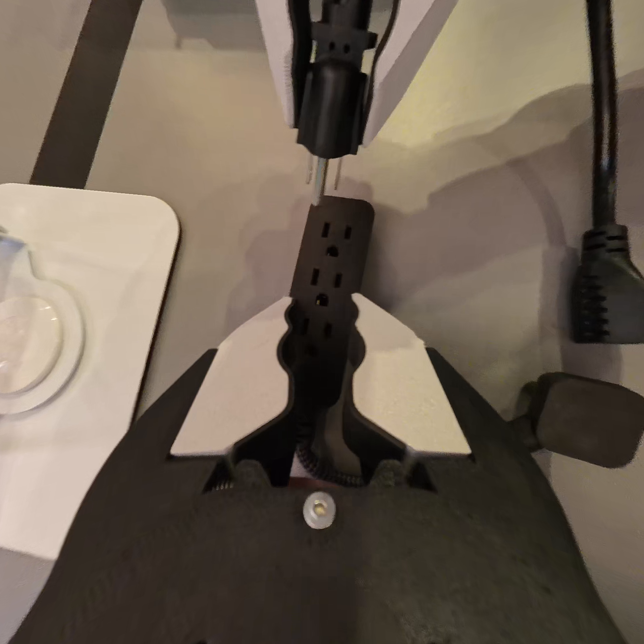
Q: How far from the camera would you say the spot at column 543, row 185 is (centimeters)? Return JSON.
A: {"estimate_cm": 17.1}
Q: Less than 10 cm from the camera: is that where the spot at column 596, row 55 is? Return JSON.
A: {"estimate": false}
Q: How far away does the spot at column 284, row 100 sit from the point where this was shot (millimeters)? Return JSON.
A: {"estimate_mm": 102}
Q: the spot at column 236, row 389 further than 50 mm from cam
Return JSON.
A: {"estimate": true}
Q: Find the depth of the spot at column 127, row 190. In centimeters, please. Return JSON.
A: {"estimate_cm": 19.7}
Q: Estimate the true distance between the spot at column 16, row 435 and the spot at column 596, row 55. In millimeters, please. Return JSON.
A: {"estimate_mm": 387}
